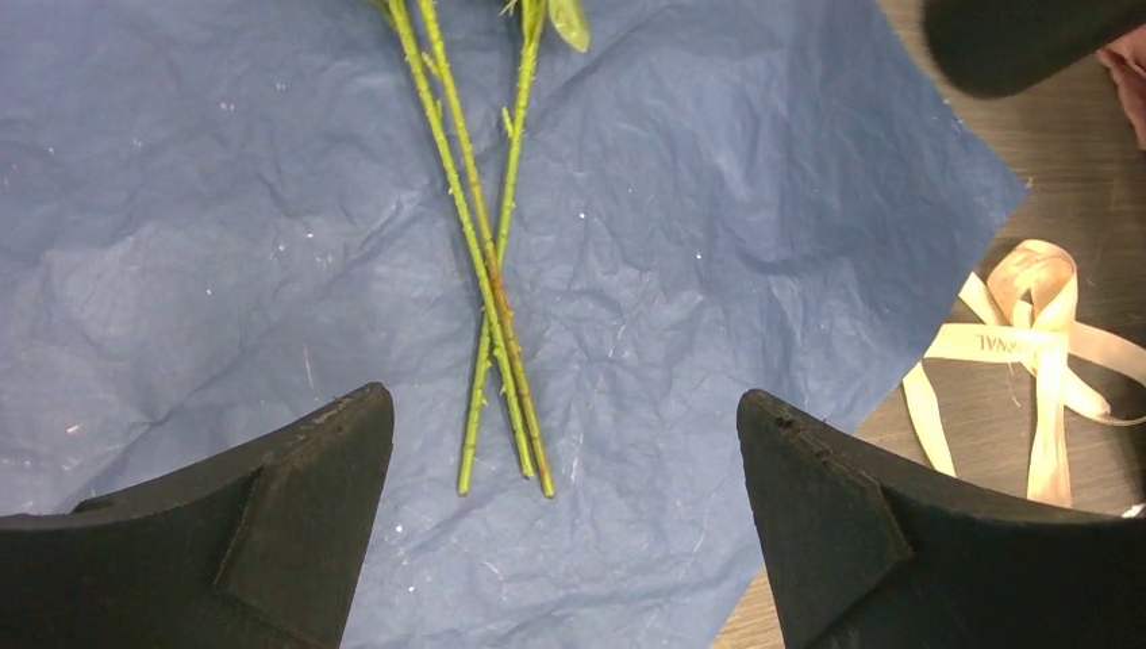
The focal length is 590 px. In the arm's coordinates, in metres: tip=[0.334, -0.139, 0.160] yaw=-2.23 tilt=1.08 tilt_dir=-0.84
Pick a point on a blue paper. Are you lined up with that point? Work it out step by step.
Blue paper: pixel (765, 199)
Where the gripper would land if it went straight down: (477, 413)
Error right in the picture ≈ 0.167 m
Error up in the picture ≈ 0.128 m
Picture right, in the arm's axes = (cos(yaw), sin(yaw)) = (cos(-2.23), sin(-2.23)) = (-0.612, -0.790)
Picture up, in the arm's axes = (-sin(yaw), cos(yaw)) = (0.790, -0.612)
Move = error right × picture right + error up × picture up = 0.167 × (-0.612, -0.790) + 0.128 × (0.790, -0.612) = (-0.001, -0.210) m
New position = tip + move = (0.334, -0.139) + (-0.001, -0.210) = (0.333, -0.349) m
Length of the move = √((-0.001)² + (-0.210)²) = 0.210 m
Lined up (within 0.02 m)? 0.210 ≥ 0.02, so no
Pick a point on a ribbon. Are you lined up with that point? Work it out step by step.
Ribbon: pixel (1033, 334)
Where the gripper would land if it went straight down: (477, 413)
Error right in the picture ≈ 0.355 m
Error up in the picture ≈ 0.053 m
Picture right, in the arm's axes = (cos(yaw), sin(yaw)) = (cos(-2.23), sin(-2.23)) = (-0.612, -0.790)
Picture up, in the arm's axes = (-sin(yaw), cos(yaw)) = (0.790, -0.612)
Move = error right × picture right + error up × picture up = 0.355 × (-0.612, -0.790) + 0.053 × (0.790, -0.612) = (-0.175, -0.313) m
New position = tip + move = (0.334, -0.139) + (-0.175, -0.313) = (0.159, -0.452) m
Length of the move = √((-0.175)² + (-0.313)²) = 0.359 m
Lined up (within 0.02 m)? 0.359 ≥ 0.02, so no
